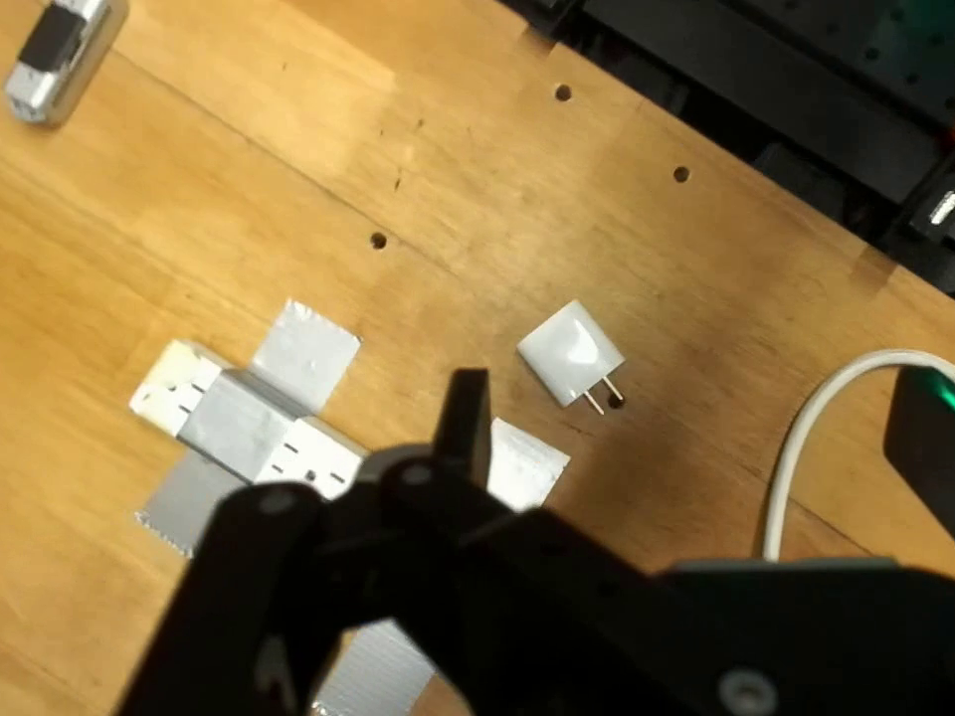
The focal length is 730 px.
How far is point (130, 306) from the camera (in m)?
0.407
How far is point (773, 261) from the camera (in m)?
0.408
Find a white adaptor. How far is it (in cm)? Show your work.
Position in the image: (569, 351)
Edge pixels: (548, 389), (610, 340)
Span in the image = sqrt((610 - 548)^2 + (389 - 340)^2) = 79 px
True span ≈ 4.1 cm
Depth = focal length * true span / span in the image = 730 * 4.1 / 79 = 37.9 cm
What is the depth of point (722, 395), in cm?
40.6
